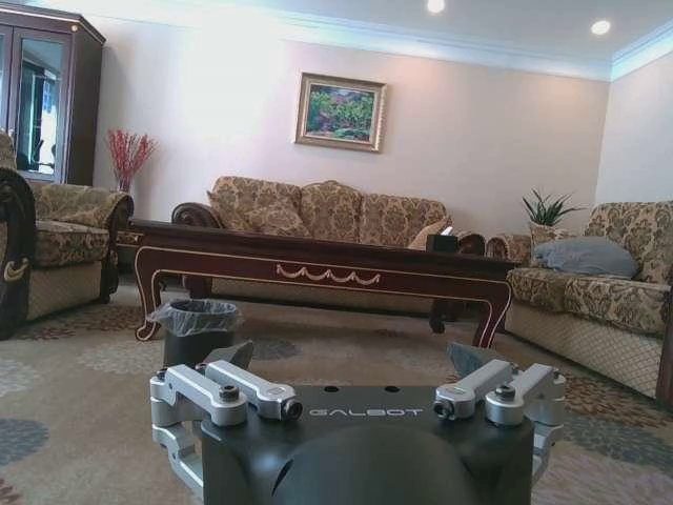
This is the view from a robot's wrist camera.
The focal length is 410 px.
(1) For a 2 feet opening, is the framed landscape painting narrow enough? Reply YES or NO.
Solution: NO
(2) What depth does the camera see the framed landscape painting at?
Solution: about 12.5 feet
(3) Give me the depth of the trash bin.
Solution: about 4.0 feet
